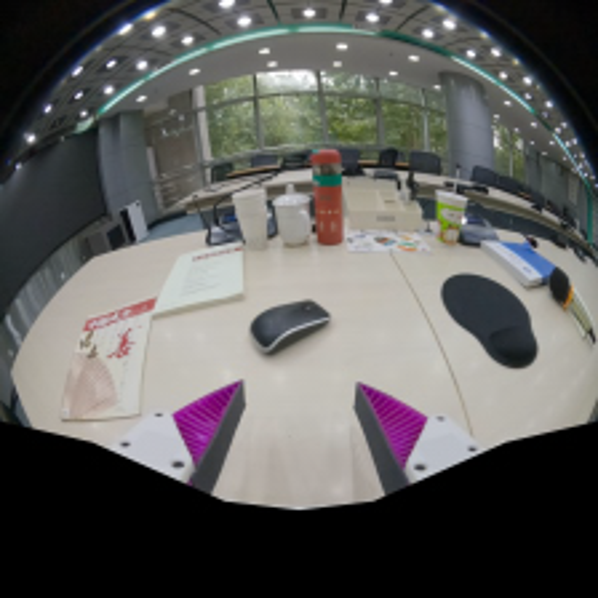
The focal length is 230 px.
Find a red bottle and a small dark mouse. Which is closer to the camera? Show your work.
Red bottle: at (327, 164), depth ≈ 43.2 cm
Small dark mouse: at (276, 329), depth ≈ 28.7 cm
Depths: 28.7 < 43.2
Closer: small dark mouse
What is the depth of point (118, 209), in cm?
310.4
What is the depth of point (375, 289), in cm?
38.2
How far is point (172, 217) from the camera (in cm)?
467.3
